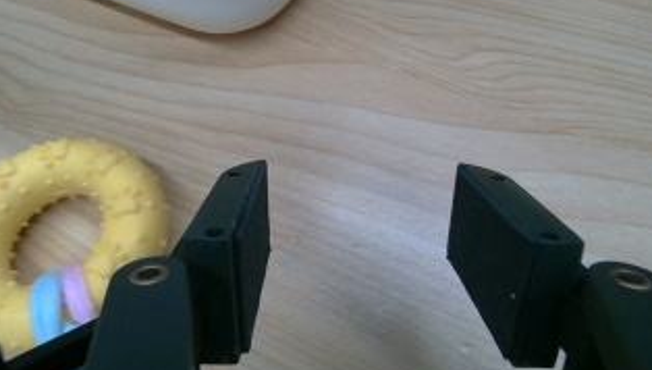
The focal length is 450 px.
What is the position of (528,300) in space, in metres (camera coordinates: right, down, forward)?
(0.031, 0.018, 0.070)

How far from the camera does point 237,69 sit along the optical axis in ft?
0.60

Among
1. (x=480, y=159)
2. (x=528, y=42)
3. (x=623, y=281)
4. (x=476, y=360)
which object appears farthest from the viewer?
(x=528, y=42)

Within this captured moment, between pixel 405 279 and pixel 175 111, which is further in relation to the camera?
pixel 175 111

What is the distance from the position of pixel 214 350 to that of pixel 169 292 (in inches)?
0.69

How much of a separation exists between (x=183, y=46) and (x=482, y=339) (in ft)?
0.52

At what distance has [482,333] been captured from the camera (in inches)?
5.21

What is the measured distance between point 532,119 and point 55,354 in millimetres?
160

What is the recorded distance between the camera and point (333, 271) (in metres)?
0.14

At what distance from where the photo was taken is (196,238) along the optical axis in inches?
2.84

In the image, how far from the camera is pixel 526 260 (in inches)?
2.73

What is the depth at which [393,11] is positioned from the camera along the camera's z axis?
19.3 centimetres

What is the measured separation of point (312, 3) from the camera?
19.7 centimetres

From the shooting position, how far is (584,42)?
18.0 centimetres

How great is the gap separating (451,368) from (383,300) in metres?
0.03

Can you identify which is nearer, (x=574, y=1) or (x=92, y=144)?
(x=92, y=144)

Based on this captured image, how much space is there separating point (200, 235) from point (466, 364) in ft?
0.30

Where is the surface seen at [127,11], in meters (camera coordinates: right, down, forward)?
(-0.089, -0.078, 0.201)

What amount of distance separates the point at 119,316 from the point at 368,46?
0.499 ft

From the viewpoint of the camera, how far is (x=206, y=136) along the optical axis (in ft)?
0.55

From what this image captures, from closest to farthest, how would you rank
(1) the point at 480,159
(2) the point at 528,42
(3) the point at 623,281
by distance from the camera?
(3) the point at 623,281
(1) the point at 480,159
(2) the point at 528,42

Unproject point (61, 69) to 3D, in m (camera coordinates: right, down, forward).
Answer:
(-0.111, -0.048, 0.187)
